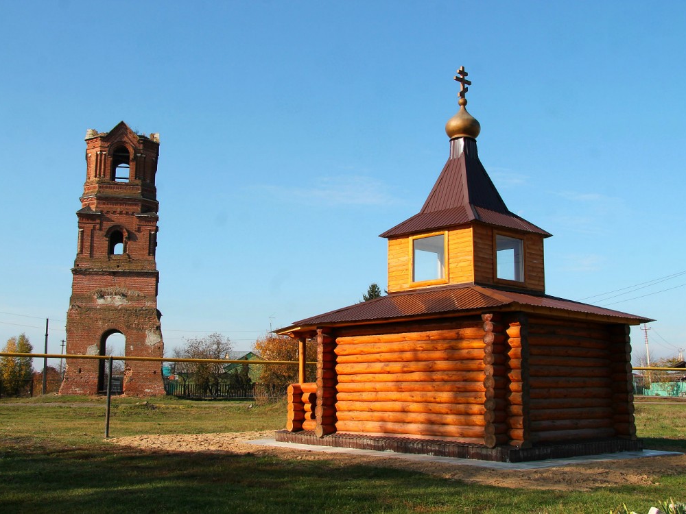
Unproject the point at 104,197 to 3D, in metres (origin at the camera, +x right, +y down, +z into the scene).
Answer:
(-11.58, -2.91, 32.70)

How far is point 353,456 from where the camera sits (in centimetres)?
1154

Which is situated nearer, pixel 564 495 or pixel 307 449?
pixel 564 495

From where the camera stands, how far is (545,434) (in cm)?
1188

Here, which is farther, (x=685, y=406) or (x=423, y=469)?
(x=685, y=406)

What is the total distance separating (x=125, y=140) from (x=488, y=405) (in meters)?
27.4

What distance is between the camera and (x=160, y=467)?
9.97 meters

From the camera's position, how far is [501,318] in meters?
11.5

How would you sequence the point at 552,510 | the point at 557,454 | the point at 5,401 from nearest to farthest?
1. the point at 552,510
2. the point at 557,454
3. the point at 5,401

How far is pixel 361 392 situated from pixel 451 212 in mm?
4176

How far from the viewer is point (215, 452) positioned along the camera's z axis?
39.6 ft

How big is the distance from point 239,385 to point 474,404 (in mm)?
27013

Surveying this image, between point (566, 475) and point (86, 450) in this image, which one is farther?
point (86, 450)

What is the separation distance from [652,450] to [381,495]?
25.7ft

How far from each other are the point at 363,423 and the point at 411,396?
4.47 feet

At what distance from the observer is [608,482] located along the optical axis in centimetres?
900

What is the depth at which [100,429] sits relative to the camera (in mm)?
17210

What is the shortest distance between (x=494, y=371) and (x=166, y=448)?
6.33m

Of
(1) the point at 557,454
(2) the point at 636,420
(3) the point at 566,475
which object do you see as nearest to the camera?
(3) the point at 566,475

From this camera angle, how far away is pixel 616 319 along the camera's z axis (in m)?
12.8

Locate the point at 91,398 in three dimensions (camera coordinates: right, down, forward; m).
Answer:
(-10.61, 5.98, 28.43)

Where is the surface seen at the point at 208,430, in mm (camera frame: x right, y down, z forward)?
(-3523, 4553, 17685)

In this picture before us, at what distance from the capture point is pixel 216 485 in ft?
27.4
